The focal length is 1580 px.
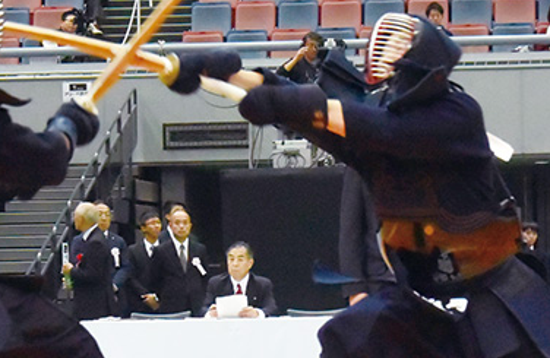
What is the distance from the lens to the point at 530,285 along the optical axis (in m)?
5.64

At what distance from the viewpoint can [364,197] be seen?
24.5ft

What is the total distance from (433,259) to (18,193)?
154 centimetres

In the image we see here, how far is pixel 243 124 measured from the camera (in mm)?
18813

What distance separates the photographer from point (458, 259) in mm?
5654

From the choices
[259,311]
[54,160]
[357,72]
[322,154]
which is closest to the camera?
[54,160]

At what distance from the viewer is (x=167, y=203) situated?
59.8ft

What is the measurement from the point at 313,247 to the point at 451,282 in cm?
1114

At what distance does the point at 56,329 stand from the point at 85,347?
12cm

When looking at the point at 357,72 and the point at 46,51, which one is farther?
the point at 46,51

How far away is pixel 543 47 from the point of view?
1927 centimetres

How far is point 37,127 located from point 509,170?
6108 mm

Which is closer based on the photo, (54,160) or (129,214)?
(54,160)

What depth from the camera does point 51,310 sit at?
5110mm

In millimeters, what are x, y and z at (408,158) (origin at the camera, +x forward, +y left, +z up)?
(5467, -462, 70)

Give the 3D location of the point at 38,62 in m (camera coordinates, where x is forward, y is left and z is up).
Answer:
(19.24, 2.88, 1.43)

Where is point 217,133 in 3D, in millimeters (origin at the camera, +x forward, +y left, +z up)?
(18787, 688, 539)

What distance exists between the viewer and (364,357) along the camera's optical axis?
5.52 meters

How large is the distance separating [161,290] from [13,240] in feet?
11.3

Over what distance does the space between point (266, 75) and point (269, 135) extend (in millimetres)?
12865

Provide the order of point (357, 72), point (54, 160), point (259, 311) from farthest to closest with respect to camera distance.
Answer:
point (259, 311), point (357, 72), point (54, 160)

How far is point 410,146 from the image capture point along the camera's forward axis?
541 cm

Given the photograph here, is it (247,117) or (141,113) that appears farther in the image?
(141,113)
